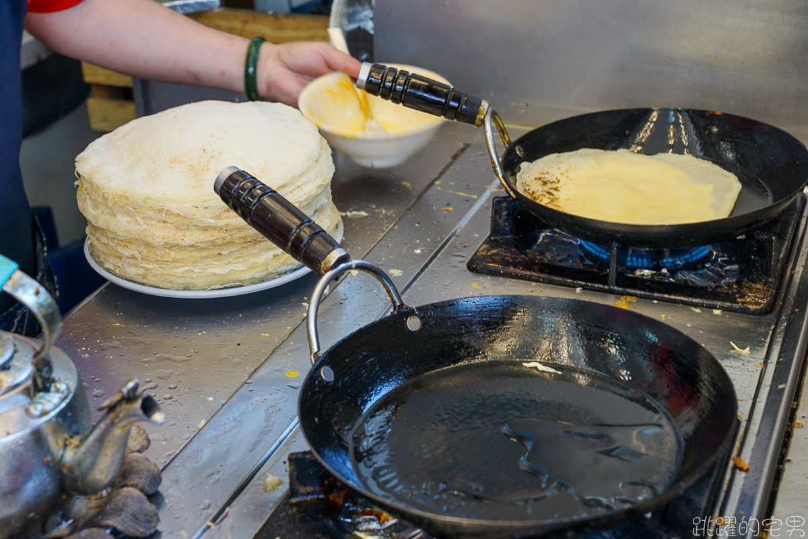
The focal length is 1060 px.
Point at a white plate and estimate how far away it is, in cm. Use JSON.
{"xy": [193, 292], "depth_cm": 95.4}
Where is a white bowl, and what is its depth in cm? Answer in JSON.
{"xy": [373, 140], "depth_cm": 109.1}
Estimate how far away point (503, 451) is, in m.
0.759
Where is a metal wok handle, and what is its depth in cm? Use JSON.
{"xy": [295, 239], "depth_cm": 82.2}
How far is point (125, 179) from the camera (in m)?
0.947
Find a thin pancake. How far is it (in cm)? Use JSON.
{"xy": [631, 186], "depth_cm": 103.3}
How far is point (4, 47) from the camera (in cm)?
103.8
